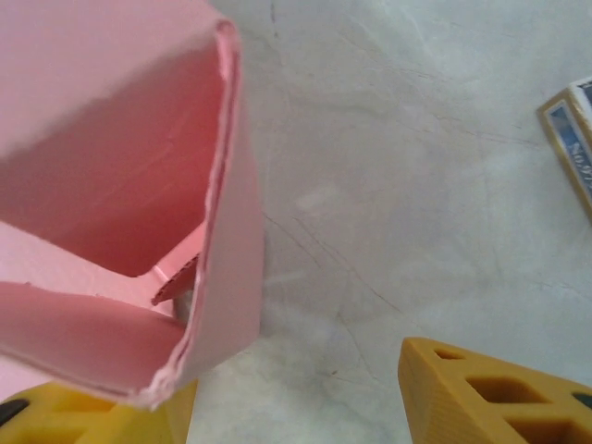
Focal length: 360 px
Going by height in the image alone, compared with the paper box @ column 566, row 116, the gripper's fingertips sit lower.
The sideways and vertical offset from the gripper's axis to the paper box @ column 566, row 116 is 10.1 centimetres right and 4.9 centimetres up.
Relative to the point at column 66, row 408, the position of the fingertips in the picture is higher.
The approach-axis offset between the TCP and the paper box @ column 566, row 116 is 7.2 centimetres.
